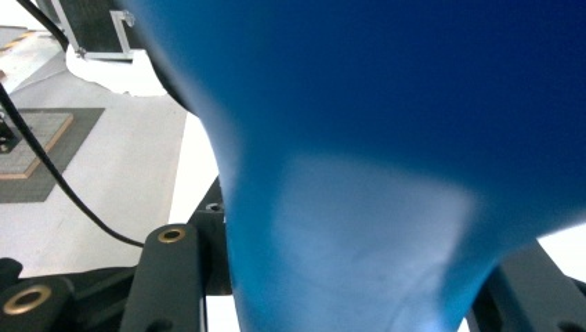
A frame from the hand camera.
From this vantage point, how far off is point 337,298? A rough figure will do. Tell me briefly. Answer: Its depth is about 3 inches.
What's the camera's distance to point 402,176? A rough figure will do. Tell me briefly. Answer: The depth is 2 inches.
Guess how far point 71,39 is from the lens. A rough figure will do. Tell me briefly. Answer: Depth: 61 inches.
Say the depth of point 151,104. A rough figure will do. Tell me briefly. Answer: 59 inches or so.
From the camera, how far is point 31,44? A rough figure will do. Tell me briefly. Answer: The depth is 77 inches.
